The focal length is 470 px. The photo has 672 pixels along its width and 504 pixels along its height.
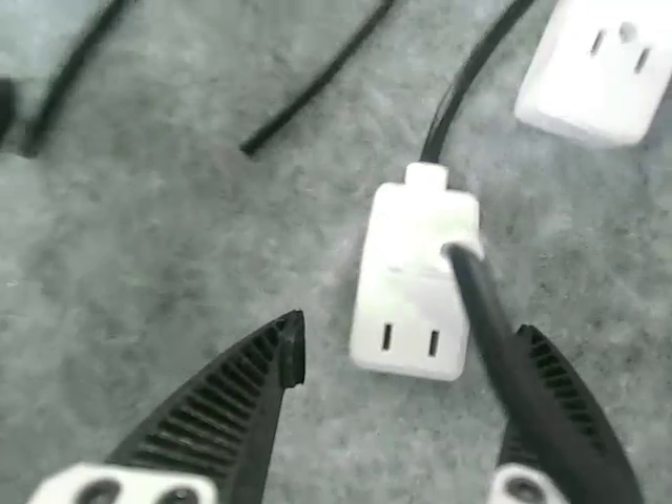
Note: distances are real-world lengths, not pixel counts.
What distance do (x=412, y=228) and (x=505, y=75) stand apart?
0.06 m

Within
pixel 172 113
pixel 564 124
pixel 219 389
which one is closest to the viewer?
pixel 219 389

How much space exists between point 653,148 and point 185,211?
139 millimetres

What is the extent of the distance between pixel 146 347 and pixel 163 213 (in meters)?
0.04

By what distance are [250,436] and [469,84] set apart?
0.367 feet

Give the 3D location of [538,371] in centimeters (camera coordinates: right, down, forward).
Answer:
(4.1, 2.5, 10.2)

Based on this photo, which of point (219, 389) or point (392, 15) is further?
point (392, 15)

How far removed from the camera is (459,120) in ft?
0.46

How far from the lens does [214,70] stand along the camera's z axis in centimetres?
14.5

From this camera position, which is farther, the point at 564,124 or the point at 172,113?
the point at 172,113

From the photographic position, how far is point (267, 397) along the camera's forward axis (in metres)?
0.10

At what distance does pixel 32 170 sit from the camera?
5.84 inches

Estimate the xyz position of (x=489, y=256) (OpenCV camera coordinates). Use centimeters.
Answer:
(4.2, 0.1, 13.9)

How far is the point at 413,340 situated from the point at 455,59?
8.3 cm

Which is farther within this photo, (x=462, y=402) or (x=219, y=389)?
(x=462, y=402)

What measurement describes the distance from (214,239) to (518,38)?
108 mm

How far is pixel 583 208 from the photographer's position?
13.7 cm

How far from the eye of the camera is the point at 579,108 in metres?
0.12

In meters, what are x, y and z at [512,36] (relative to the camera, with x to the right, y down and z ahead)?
(0.049, -0.063, 0.139)

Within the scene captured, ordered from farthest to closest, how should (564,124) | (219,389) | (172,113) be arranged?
(172,113) > (564,124) > (219,389)

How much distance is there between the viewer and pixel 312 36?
0.468 ft

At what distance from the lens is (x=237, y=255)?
0.473 feet

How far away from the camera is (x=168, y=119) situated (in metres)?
0.15
